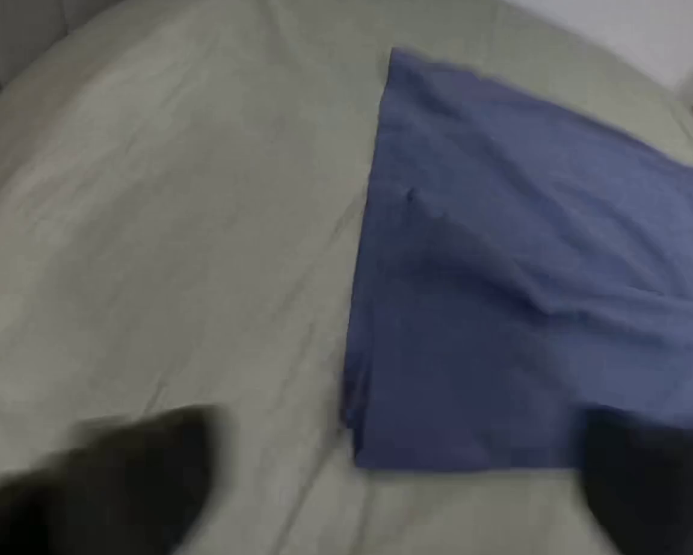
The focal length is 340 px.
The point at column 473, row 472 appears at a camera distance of 6 in.
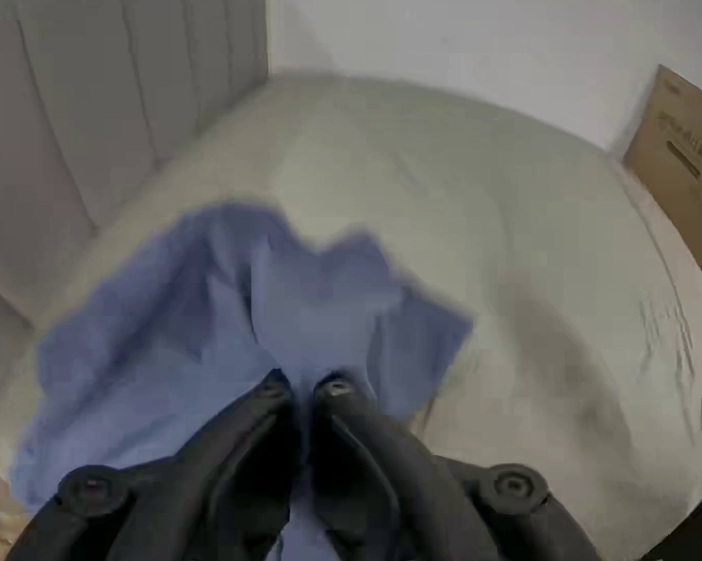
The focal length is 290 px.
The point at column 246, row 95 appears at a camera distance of 25 in.
